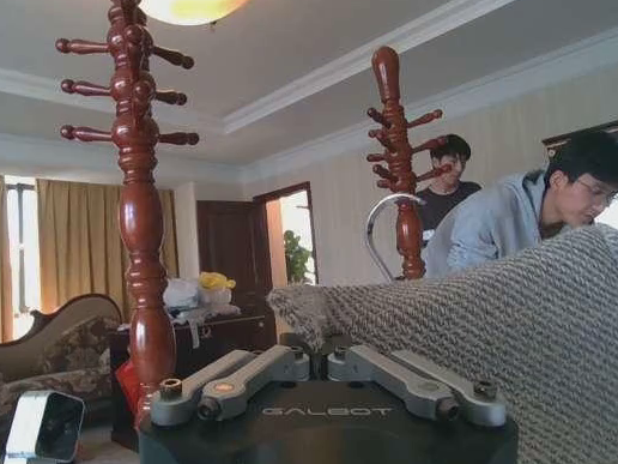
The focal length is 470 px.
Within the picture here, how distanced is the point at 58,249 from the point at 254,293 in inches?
83.92

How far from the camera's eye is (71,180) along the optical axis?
460.8 centimetres

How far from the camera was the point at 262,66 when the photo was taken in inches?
136.58

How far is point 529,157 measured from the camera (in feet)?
11.61

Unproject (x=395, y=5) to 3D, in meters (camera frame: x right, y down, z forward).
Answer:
(0.520, -1.362, 2.838)

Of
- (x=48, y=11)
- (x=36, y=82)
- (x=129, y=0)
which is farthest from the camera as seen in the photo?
(x=36, y=82)

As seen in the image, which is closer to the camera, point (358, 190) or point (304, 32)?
point (304, 32)

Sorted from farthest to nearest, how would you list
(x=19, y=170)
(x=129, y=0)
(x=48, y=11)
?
(x=19, y=170) > (x=48, y=11) > (x=129, y=0)

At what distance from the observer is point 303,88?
3763 millimetres

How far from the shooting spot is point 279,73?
361.1 cm

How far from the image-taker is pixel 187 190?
5.30 m

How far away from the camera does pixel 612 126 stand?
3.15 metres

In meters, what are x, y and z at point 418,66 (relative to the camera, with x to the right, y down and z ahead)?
(0.792, -1.199, 3.436)

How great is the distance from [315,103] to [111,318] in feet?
8.99

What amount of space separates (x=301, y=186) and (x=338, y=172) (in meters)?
0.53

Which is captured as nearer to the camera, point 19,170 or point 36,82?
point 36,82

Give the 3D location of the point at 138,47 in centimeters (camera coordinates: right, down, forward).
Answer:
(-31.6, -34.2, 85.4)

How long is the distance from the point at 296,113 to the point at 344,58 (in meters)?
0.81

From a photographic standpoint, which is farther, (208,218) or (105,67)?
(208,218)

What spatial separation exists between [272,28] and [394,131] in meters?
1.79

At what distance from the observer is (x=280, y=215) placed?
564.2cm

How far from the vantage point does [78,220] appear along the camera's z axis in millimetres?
4625

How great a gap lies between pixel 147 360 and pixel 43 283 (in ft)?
13.62
